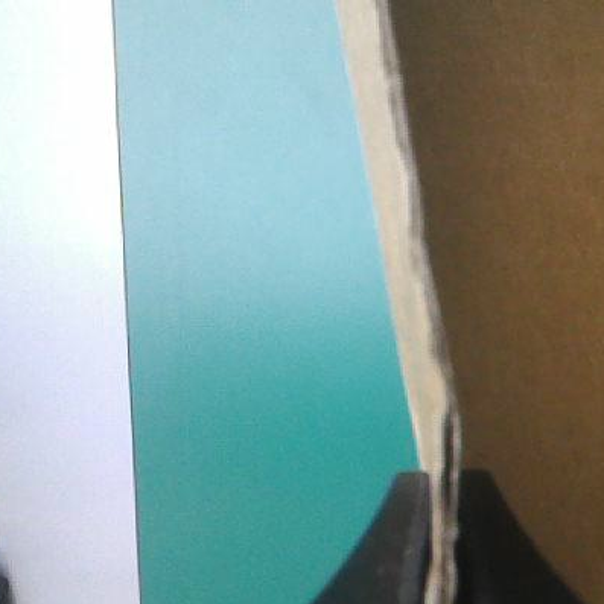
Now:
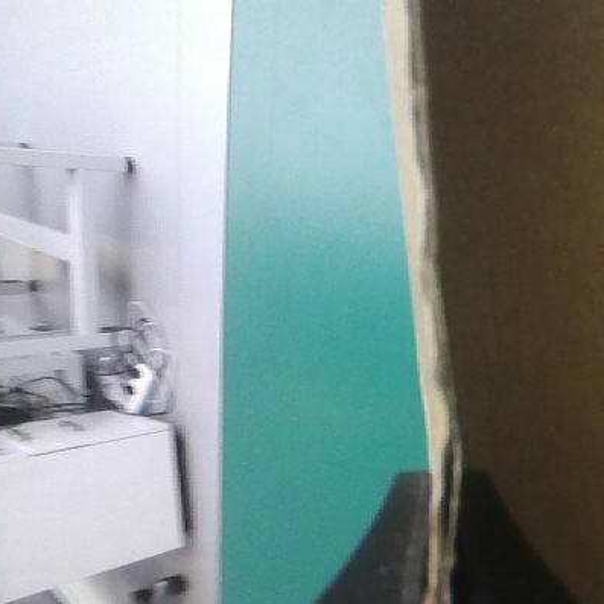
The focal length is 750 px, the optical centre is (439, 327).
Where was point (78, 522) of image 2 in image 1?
out of view
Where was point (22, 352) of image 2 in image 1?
out of view
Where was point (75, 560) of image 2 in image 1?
out of view
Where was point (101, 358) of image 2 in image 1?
out of view
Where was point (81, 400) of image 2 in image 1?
out of view
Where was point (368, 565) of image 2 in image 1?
on the gripper
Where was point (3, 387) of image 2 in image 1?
out of view
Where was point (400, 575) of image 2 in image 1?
on the gripper
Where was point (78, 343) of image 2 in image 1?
out of view
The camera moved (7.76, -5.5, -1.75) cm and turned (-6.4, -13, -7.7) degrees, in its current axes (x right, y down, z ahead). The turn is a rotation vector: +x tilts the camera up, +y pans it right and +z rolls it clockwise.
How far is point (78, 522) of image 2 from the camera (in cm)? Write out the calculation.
In image 1: out of view, so can't triangulate
Depth ≈ 282.6 cm
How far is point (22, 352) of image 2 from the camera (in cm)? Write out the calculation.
In image 1: out of view, so can't triangulate
Depth ≈ 328.5 cm
